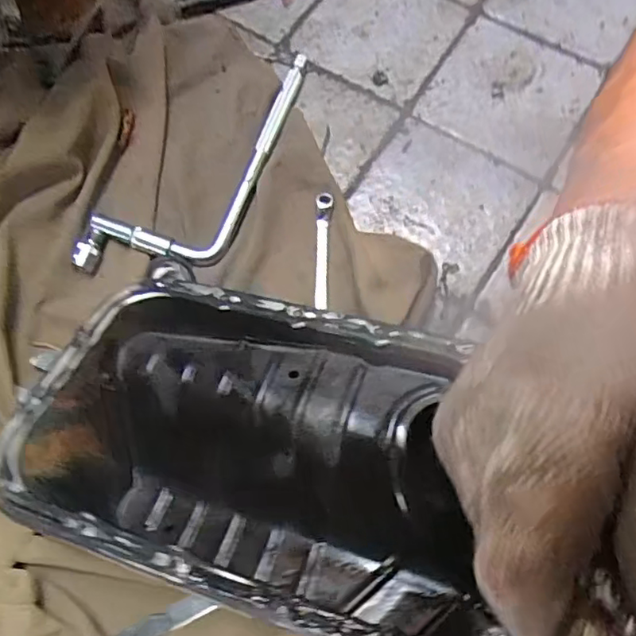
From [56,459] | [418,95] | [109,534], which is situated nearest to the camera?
[109,534]

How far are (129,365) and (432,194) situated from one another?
0.332m

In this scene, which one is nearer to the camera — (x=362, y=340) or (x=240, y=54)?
(x=362, y=340)

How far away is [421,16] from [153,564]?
1.921ft

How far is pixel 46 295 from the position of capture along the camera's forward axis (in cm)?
51.4

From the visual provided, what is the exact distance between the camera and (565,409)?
164 mm

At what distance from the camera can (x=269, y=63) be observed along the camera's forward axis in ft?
2.030

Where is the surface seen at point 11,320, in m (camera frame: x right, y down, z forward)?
(-0.268, 0.002, 0.496)

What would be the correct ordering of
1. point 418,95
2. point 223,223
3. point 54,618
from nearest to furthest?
point 54,618 → point 223,223 → point 418,95

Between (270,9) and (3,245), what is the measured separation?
36.2cm

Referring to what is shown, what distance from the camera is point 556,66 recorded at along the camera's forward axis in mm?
620

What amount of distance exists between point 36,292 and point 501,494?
465 millimetres

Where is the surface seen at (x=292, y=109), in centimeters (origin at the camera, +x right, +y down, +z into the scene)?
(-2.7, -20.7, 59.1)

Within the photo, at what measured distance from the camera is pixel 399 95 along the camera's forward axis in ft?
2.010

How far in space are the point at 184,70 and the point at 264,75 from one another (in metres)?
0.083

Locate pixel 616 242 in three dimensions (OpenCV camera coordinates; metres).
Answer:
(0.102, -0.026, 0.209)

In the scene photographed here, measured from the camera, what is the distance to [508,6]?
2.077ft

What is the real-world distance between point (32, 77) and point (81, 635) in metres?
0.488

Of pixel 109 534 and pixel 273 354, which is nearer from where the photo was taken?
pixel 109 534

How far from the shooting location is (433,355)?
400mm

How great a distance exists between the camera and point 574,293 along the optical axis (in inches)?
7.72

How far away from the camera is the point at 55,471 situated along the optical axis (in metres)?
0.378

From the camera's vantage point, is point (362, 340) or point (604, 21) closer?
point (362, 340)
